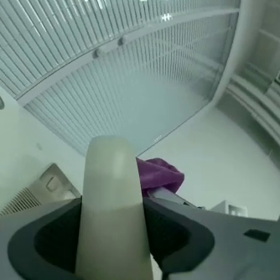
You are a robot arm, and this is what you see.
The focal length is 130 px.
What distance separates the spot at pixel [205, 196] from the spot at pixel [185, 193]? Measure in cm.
23.7 centimetres
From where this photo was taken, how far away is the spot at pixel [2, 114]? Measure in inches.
7.6 inches
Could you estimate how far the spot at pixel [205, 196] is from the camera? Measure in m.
1.259 metres
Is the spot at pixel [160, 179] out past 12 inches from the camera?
no
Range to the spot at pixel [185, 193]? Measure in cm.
125.9 centimetres
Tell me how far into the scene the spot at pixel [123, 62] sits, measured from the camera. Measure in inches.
19.4 inches
